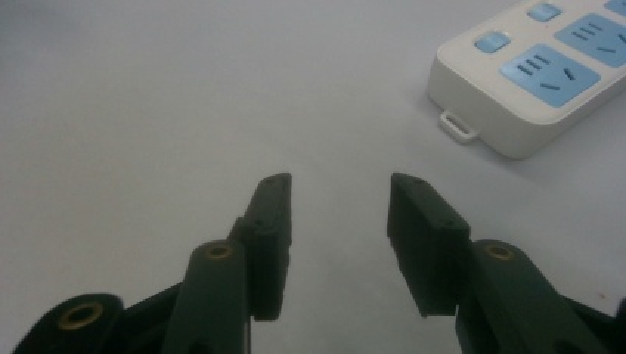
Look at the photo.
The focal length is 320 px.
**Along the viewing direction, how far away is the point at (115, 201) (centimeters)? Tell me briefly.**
The point at (115, 201) sits 17.0 centimeters from the camera.

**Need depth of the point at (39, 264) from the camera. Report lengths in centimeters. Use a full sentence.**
The distance between the lens and the point at (39, 264) is 15.4 centimeters.

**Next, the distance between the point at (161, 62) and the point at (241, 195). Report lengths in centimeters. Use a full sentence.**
A string stretched from the point at (161, 62) to the point at (241, 195) would measure 13.1 centimeters.

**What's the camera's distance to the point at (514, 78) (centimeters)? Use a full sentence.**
In this image, the depth of the point at (514, 78) is roughly 15.5 centimeters.

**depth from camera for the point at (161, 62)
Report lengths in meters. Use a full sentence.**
The distance between the lens and the point at (161, 62) is 0.228 meters.

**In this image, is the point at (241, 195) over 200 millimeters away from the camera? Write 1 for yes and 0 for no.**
0

